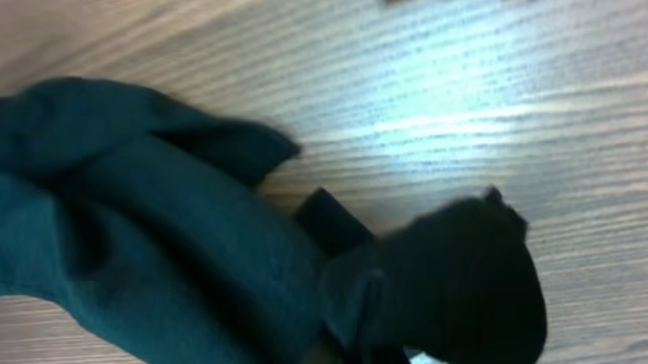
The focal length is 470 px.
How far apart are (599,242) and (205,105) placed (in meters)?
0.291

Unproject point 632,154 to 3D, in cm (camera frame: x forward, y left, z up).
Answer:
(27.8, -19.4, 1.8)

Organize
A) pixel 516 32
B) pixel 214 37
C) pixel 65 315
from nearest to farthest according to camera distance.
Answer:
1. pixel 516 32
2. pixel 214 37
3. pixel 65 315

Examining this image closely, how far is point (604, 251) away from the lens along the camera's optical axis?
0.937 ft

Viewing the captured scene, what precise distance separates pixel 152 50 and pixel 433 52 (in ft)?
0.705

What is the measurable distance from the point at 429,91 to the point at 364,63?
1.92 inches

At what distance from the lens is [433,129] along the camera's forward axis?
311mm

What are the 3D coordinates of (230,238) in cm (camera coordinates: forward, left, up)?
(31.1, 6.1, -3.7)

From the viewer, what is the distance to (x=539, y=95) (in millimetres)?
291

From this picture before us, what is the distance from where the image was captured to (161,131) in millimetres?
342

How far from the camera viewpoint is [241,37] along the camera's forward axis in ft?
1.132

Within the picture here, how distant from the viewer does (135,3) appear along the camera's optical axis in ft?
1.207

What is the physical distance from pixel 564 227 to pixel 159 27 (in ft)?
1.070

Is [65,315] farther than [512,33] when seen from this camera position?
Yes

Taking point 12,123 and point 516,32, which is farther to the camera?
point 12,123

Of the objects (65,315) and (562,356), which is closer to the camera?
(562,356)

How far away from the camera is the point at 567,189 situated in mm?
290

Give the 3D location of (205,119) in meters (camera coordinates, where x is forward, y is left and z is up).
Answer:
(0.343, 0.085, 0.046)

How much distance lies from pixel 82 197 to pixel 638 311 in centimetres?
38.6

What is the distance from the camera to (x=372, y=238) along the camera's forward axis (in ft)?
1.059

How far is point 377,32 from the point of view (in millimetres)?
317

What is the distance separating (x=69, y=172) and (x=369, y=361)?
1.142 ft

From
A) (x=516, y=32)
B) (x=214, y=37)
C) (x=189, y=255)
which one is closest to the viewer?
(x=516, y=32)
